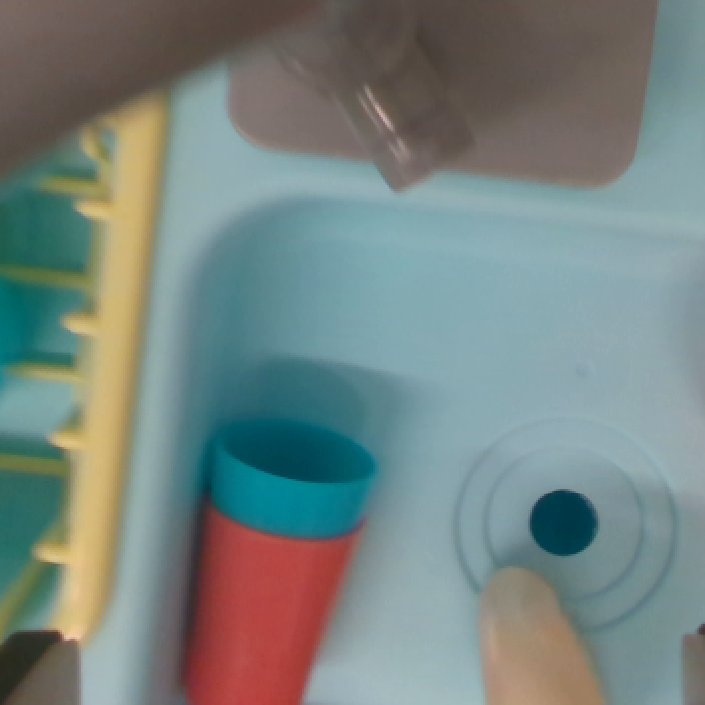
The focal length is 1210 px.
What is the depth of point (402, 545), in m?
0.329
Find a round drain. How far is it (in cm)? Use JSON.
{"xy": [566, 501], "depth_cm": 32.8}
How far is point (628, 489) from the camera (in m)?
0.327
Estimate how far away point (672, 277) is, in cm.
32.0
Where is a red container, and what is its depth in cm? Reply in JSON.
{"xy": [267, 594], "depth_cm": 29.2}
